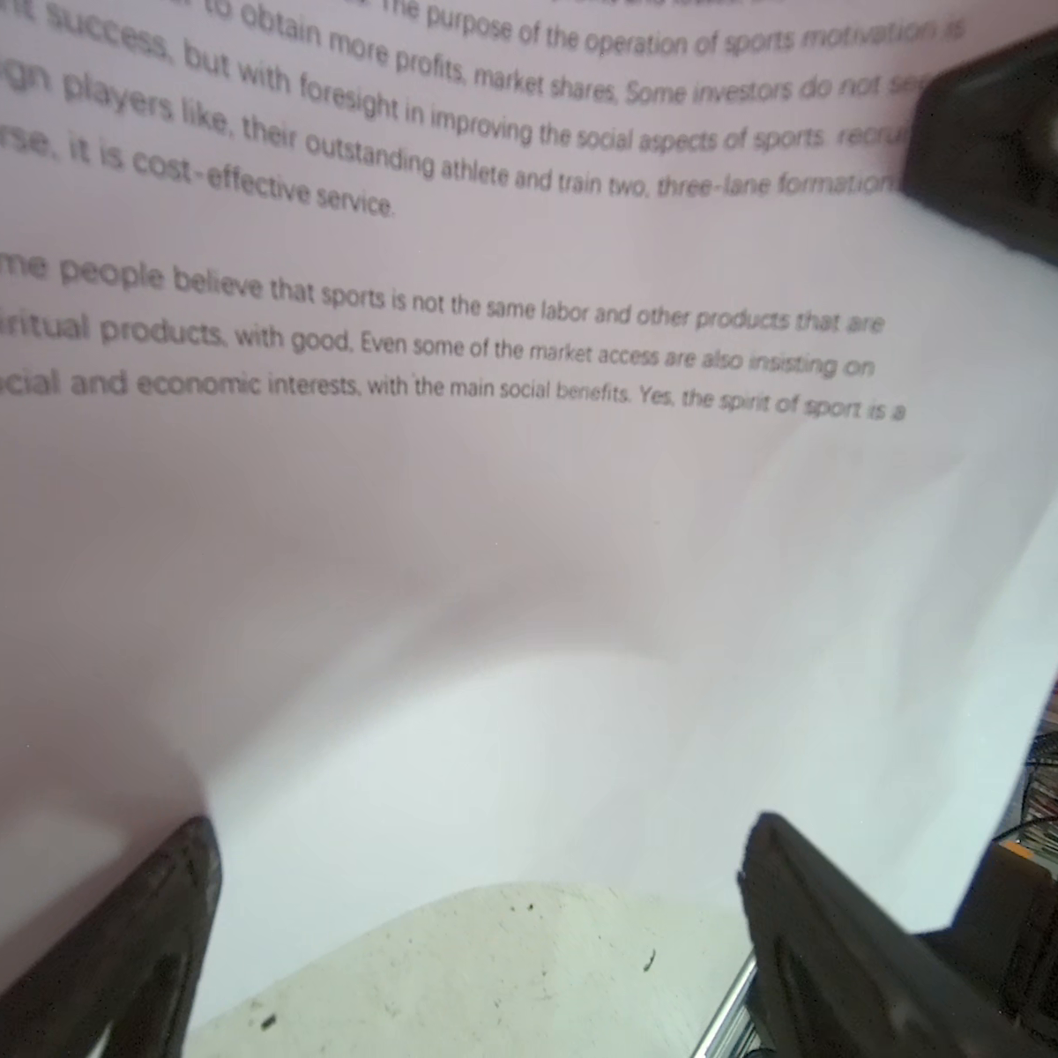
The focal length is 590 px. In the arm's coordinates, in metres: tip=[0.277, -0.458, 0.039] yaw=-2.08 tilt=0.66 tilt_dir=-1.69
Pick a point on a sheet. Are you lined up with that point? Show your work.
Sheet: at (378, 431)
Where the gripper would land if it went straight down: (384, 768)
Offset right in the image ≈ 0.000 m
Offset up in the image ≈ 0.061 m
Image right, in the arm's axes = (cos(yaw), sin(yaw)) = (cos(-2.08), sin(-2.08)) = (-0.487, -0.873)
Image up, in the arm's axes = (-sin(yaw), cos(yaw)) = (0.873, -0.487)
Move = offset right * image right + offset up * image up = 0.000 * (-0.487, -0.873) + 0.061 * (0.873, -0.487) = (0.053, -0.030) m
Target = tip + move = (0.277, -0.458) + (0.053, -0.030) = (0.330, -0.488) m
Length of the move = sqrt(0.053^2 + (-0.030)^2) = 0.061 m
Lined up (within 0.02 m)? 0.061 >= 0.02, so no
